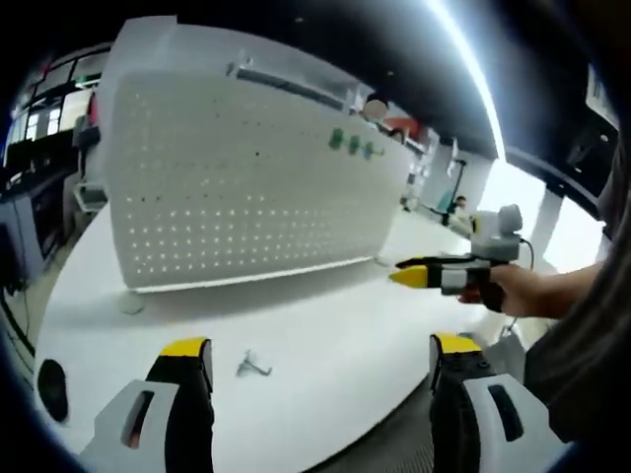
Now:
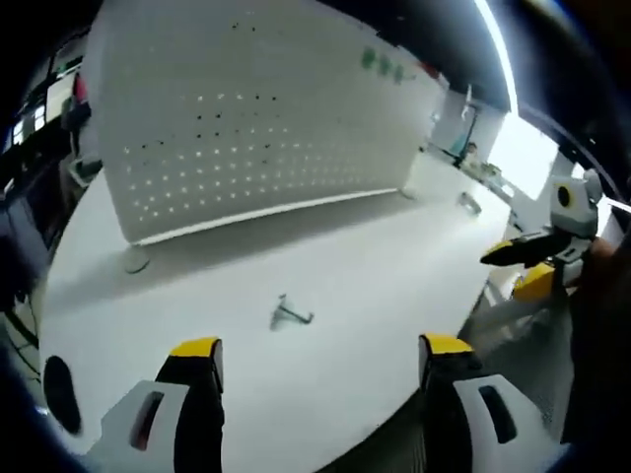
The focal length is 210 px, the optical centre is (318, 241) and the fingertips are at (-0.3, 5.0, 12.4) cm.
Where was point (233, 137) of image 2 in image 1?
[220, 203]
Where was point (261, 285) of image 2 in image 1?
[234, 340]
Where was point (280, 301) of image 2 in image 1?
[245, 355]
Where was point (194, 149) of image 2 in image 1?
[187, 208]
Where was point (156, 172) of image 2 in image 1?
[153, 223]
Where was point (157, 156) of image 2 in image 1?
[154, 208]
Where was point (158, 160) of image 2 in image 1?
[155, 212]
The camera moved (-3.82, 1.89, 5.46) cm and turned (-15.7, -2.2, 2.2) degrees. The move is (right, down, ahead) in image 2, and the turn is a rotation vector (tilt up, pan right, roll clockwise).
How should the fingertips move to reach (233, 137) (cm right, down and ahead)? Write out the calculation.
Same point in image 1: (220, 203)
Lens distortion: too large to triangulate
Depth ≈ 24.6 cm
Right of the camera ≈ -11.7 cm
Down from the camera ≈ -14.3 cm
Offset = (right, down, depth) - fingertips = (-11.7, -14.3, 24.6) - (-0.3, 5.0, 12.4) = (-11.4, -19.3, 12.2) cm
Between the fingers? no
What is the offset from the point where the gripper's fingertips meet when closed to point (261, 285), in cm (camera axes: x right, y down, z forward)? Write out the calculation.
Same point in image 1: (234, 340)
Lens distortion: too large to triangulate
Depth ≈ 25.6 cm
Right of the camera ≈ -7.2 cm
Down from the camera ≈ 5.6 cm
Offset = (right, down, depth) - fingertips = (-7.2, 5.6, 25.6) - (-0.3, 5.0, 12.4) = (-6.9, 0.6, 13.2) cm
Between the fingers? no
